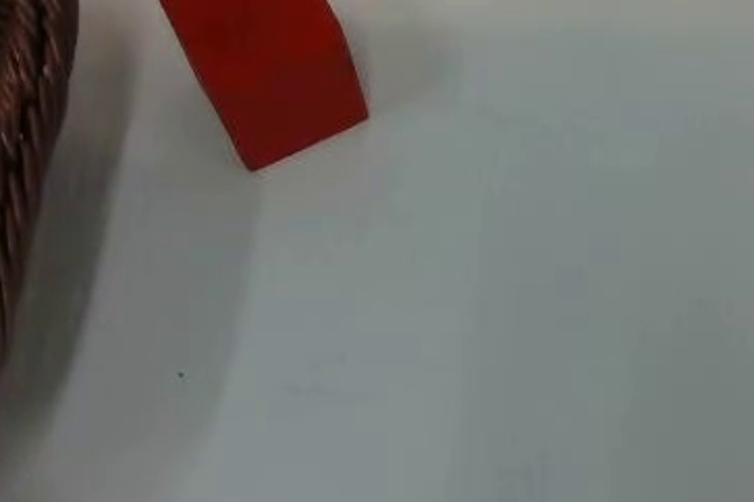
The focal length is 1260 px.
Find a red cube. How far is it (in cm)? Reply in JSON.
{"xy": [262, 48], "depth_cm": 41.5}
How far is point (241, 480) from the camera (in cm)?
41.5
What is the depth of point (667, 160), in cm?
45.4
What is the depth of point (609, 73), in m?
0.47
